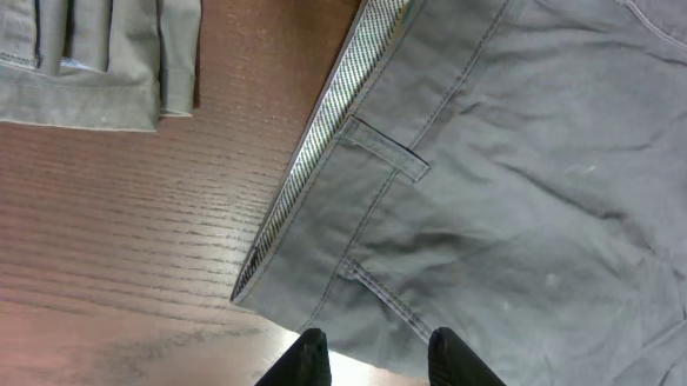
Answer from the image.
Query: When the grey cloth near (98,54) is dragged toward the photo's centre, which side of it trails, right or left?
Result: Left.
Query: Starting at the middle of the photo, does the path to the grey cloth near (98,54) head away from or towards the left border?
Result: Towards.
